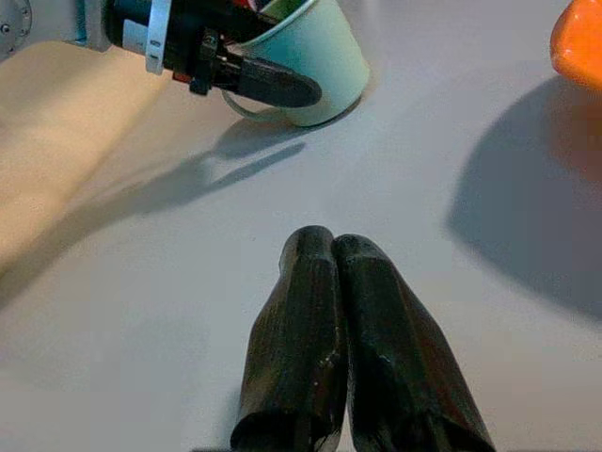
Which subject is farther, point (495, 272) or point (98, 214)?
point (98, 214)

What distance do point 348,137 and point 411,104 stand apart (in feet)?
0.162

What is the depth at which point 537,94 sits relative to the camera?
0.708 ft

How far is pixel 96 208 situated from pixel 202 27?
0.241m

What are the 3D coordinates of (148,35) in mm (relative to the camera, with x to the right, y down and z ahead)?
(-89, -110, 222)

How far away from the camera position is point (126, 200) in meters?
0.368

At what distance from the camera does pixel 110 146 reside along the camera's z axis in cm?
52.8

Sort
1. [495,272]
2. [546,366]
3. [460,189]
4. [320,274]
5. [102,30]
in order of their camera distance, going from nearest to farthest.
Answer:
1. [320,274]
2. [546,366]
3. [495,272]
4. [460,189]
5. [102,30]

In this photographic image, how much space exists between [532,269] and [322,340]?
4.78 inches

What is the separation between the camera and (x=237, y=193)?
28.5 cm

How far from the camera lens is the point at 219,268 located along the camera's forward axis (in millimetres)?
232

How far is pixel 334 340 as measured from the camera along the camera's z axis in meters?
0.060

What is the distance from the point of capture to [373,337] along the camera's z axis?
0.200ft

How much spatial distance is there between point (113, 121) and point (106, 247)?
299mm

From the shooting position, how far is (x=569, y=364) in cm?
11.9

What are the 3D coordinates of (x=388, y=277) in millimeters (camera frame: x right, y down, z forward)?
(17, 10, 72)

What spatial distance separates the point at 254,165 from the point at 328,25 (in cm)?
11.4

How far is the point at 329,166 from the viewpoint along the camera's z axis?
0.257 m

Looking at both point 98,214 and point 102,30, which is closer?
point 102,30

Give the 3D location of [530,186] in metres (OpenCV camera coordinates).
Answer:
(0.105, -0.017, 0.174)

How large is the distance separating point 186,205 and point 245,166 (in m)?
0.057

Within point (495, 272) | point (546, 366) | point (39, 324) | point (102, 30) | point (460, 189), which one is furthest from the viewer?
point (39, 324)
